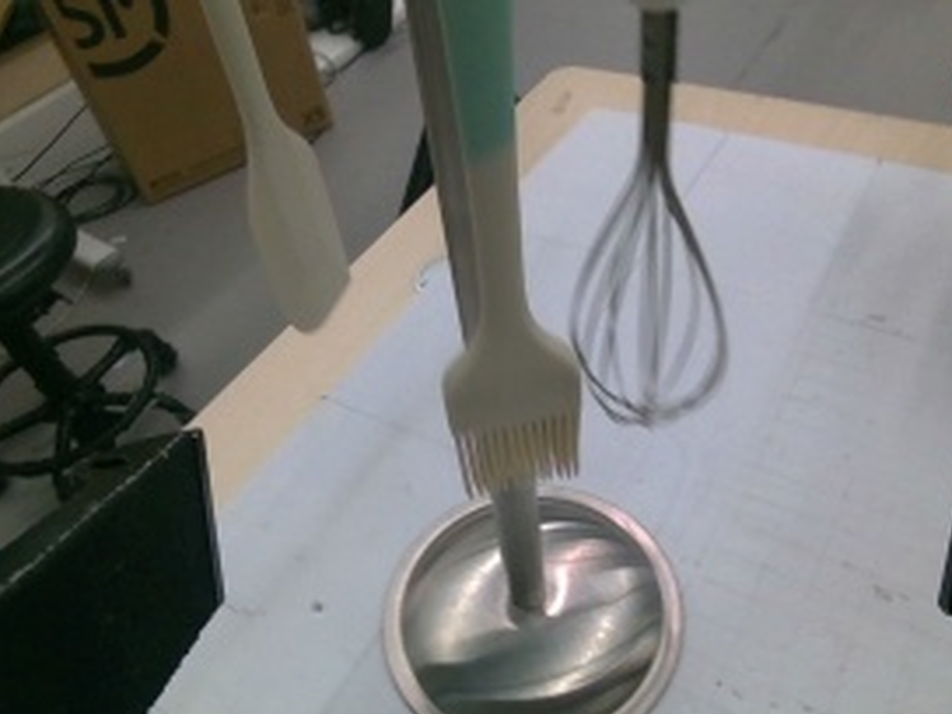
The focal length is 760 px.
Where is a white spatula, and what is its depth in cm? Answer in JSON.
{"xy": [288, 211], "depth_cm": 21.5}
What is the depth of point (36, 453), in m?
1.288
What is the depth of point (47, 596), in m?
0.063
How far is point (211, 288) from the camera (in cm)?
160.2
